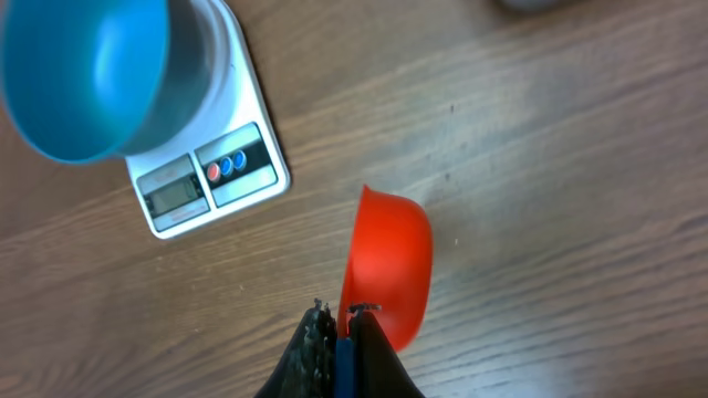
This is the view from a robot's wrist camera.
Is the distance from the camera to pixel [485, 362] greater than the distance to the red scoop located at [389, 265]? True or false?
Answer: true
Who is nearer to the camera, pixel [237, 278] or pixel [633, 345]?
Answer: pixel [633, 345]
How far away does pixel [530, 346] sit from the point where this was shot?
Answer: 0.256 m
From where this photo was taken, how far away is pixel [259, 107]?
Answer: 0.299 m
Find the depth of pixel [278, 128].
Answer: 0.318 m
